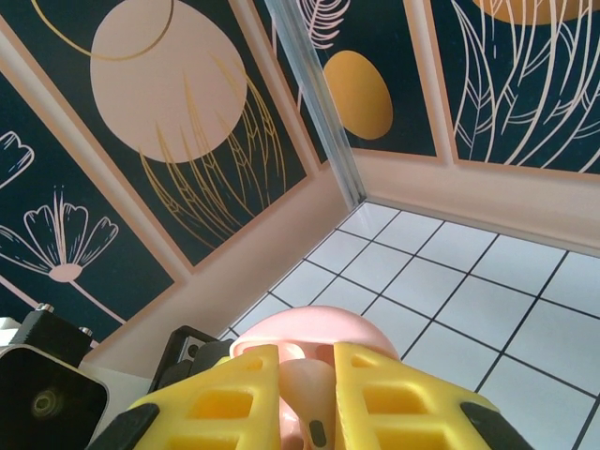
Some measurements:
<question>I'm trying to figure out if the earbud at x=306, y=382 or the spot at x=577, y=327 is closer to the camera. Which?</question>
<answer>The earbud at x=306, y=382.</answer>
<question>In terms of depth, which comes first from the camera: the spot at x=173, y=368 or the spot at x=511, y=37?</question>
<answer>The spot at x=173, y=368.</answer>
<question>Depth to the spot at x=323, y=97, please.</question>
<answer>About 29.7in.</answer>
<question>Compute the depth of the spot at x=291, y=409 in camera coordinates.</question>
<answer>About 3.6in.</answer>
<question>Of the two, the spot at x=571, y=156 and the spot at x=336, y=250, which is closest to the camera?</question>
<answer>The spot at x=571, y=156.</answer>
